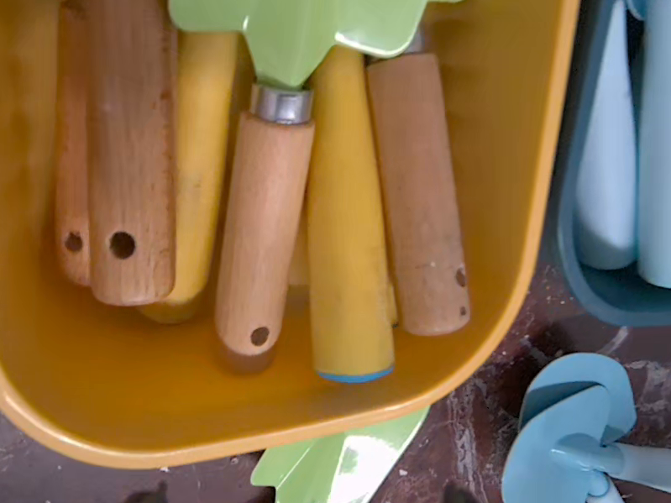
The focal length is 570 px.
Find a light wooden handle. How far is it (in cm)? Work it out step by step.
Position in the image: (407, 89)
Opposite edges: (401, 56), (437, 334)
Size in the image = sqrt((437 - 401)**2 + (334 - 56)**2) = 280 px
Actual size ~ 7.9 cm
Distance from the camera = focal length * actual size / size in the image = 570 * 7.9 / 280 = 16.1 cm
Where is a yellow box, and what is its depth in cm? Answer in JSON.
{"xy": [122, 390], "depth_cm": 16.8}
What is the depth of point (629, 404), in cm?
30.2
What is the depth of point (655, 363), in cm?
32.8
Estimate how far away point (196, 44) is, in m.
0.148
